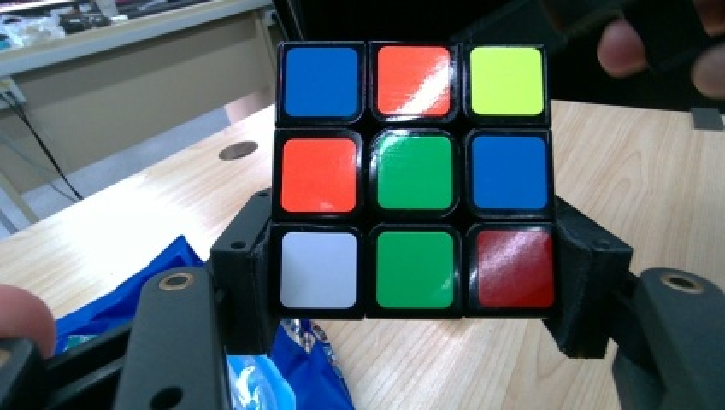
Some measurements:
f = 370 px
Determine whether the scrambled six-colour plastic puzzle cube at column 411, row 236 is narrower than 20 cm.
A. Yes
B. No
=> A. Yes
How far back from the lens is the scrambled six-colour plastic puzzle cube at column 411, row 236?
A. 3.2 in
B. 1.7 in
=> A. 3.2 in
